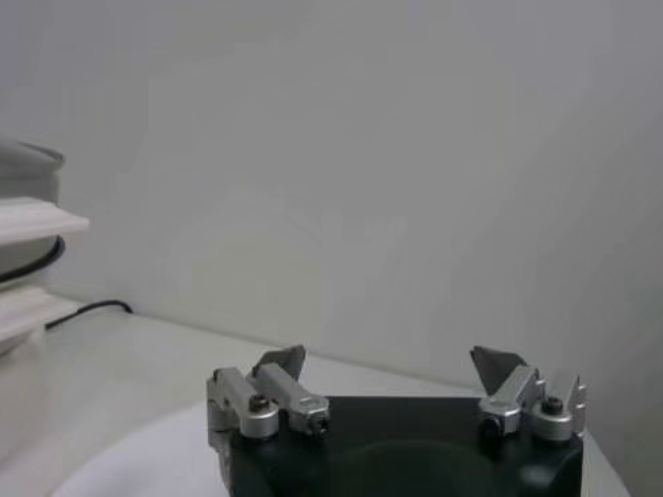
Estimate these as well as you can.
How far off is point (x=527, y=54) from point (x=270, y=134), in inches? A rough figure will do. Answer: 12 inches
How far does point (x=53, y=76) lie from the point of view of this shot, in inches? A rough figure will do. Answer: It's 24 inches away.
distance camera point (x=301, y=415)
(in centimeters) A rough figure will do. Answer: 14 centimeters.
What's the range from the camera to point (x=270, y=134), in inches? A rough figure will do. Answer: That's 22 inches.
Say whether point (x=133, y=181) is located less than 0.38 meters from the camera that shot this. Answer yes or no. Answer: no
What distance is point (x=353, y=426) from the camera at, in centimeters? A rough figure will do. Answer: Somewhere near 15 centimeters.
